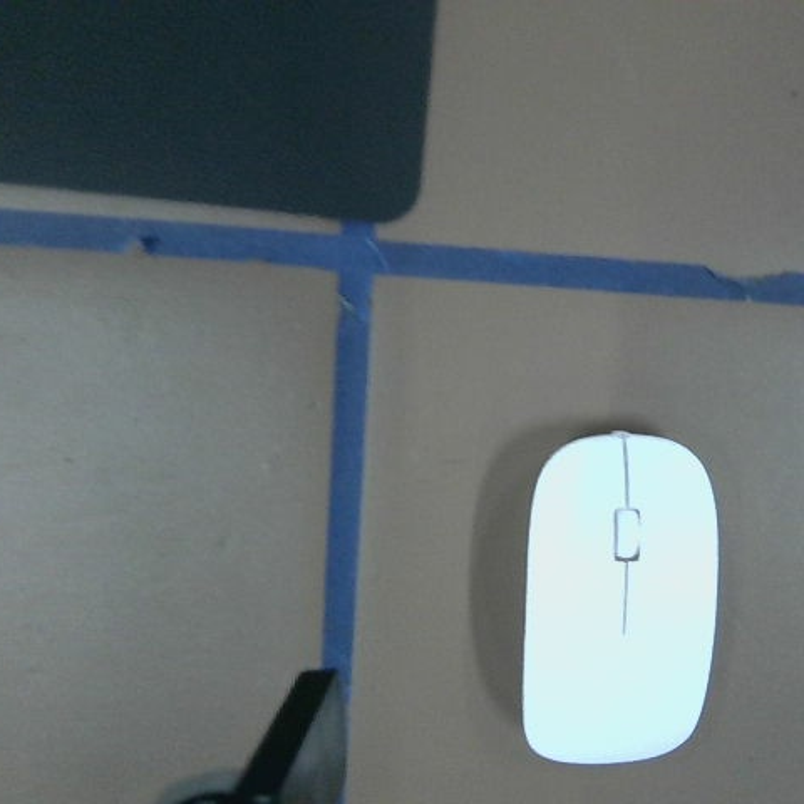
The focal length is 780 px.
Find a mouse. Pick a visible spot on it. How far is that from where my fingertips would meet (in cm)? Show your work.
Where the fingertips would meet: at (573, 682), depth: about 16.0 cm
Mouse: at (622, 531), depth: about 22.6 cm
Ahead = object depth - fingertip depth = 22.6 - 16.0 = 6.6 cm
Right of the fingertips: about 1.9 cm
Down from the fingertips: about -2.0 cm
Distance = sqrt(ahead^2 + right^2 + down^2) = sqrt(6.6^2 + 1.9^2 + (-2.0)^2) = 7.2 cm
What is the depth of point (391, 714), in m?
0.258
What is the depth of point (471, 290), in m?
0.227
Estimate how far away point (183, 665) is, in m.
0.248
